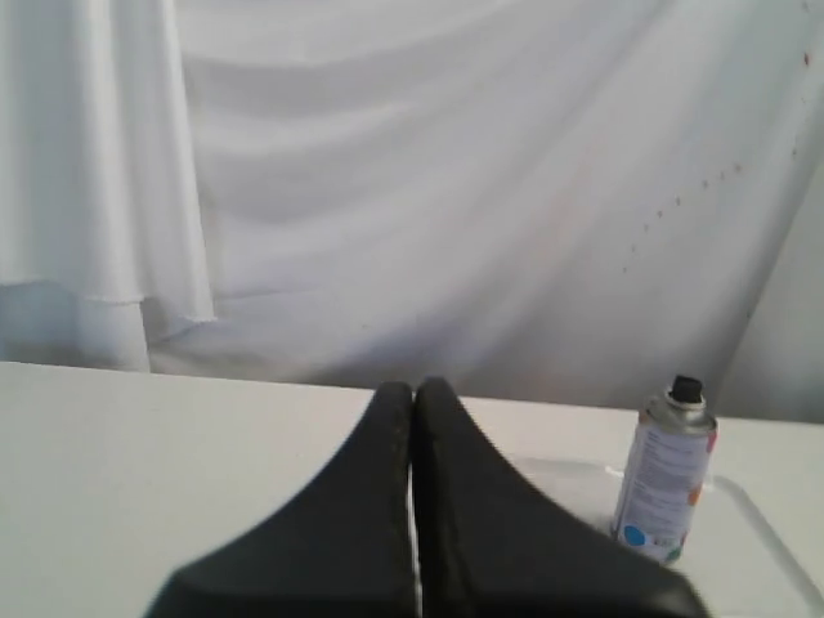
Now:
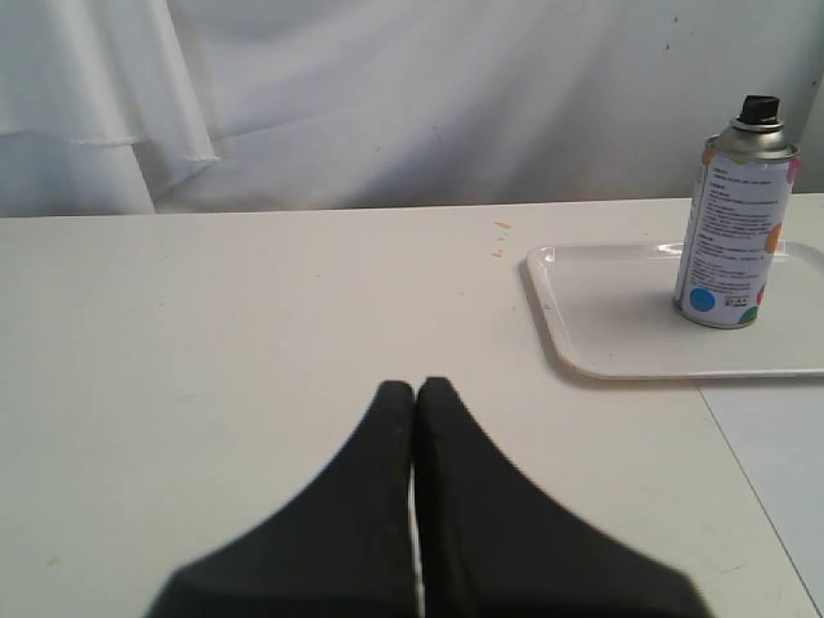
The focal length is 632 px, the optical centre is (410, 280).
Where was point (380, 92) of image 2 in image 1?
[372, 278]
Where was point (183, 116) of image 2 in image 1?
[192, 282]
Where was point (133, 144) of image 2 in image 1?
[141, 302]
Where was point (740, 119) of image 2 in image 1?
[672, 394]
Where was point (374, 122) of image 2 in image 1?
[363, 303]
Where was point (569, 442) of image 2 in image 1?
out of view
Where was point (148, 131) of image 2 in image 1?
[156, 290]
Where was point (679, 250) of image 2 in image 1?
[621, 474]
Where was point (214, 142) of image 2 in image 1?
[215, 303]
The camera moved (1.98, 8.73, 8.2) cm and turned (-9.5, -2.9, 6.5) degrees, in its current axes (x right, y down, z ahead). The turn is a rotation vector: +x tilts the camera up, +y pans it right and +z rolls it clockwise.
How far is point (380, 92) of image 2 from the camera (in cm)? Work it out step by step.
In image 1: (372, 278)
Lens distortion: small
Corrected for the turn = (372, 278) rotated by (9.5, 2.9, -6.5) degrees = (398, 175)
Disparity in y = 175 - 92 = 83 px
Pixels from centre = 175 - 280 = -105 px
Depth = (focal length · move down - pixels from centre · move ahead) / disparity = (632 · 8.73 - (-105) · 8.2) / 83 = (5517.36 - (-861)) / 83 = 6378.36 / 83 = 76.8 cm
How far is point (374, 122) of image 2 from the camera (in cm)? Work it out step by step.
In image 1: (363, 303)
Lens distortion: small
Corrected for the turn = (363, 303) rotated by (9.5, 2.9, -6.5) degrees = (392, 201)
Disparity in y = 201 - 122 = 79 px
Pixels from centre = 201 - 280 = -79 px
Depth = (focal length · move down - pixels from centre · move ahead) / disparity = (632 · 8.73 - (-79) · 8.2) / 79 = (5517.36 - (-647.8)) / 79 = 6165.16 / 79 = 78.0 cm
